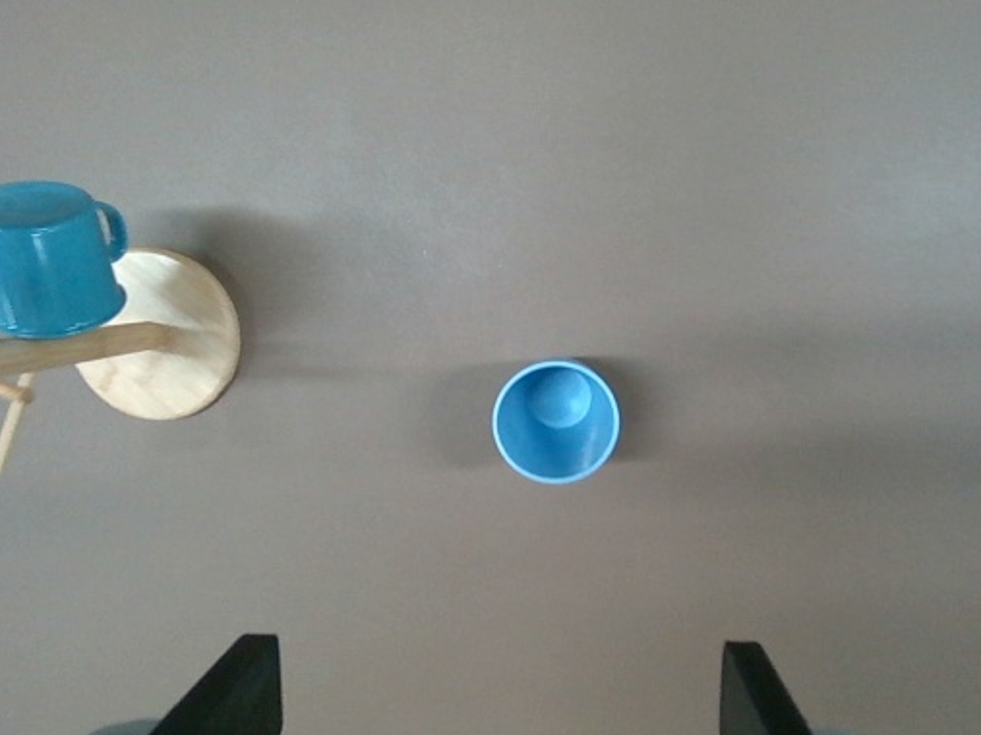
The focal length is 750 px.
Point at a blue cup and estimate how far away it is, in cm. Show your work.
Pixel: (43, 256)
Opposite edges: (36, 183), (67, 335)
Size in pixels = √((67 - 36)² + (335 - 183)²) = 155 px
Physical size ≈ 8.8 cm
Depth = focal length × physical size / size in pixels = 750 × 8.8 / 155 = 42.6 cm
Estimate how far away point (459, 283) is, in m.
0.558
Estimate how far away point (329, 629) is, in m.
0.611
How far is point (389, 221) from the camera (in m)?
0.551
